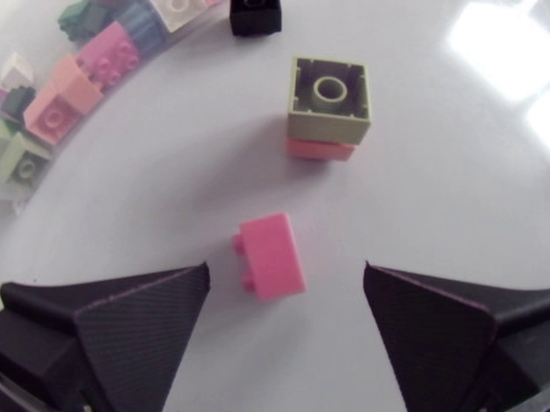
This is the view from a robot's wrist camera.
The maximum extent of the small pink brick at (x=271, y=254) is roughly 0.03 m.
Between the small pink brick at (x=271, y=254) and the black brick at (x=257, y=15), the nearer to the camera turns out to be the small pink brick.
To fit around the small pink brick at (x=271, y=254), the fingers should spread 0.02 m.
